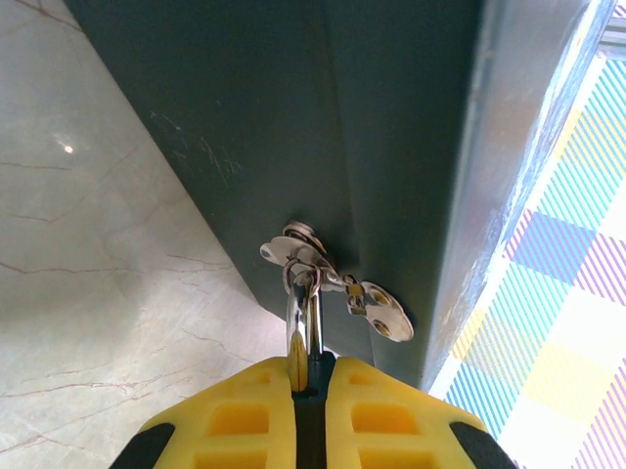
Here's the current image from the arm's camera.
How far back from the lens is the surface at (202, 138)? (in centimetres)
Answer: It's about 7.8 centimetres away.
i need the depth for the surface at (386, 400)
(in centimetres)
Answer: It's about 7.1 centimetres away.
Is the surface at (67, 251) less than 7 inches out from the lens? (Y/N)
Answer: Y.
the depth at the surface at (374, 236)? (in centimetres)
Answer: About 7.0 centimetres from the camera.
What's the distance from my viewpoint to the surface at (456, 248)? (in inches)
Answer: Estimated at 2.6 inches.
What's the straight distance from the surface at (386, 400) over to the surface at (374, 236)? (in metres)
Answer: It comes to 0.030 metres.
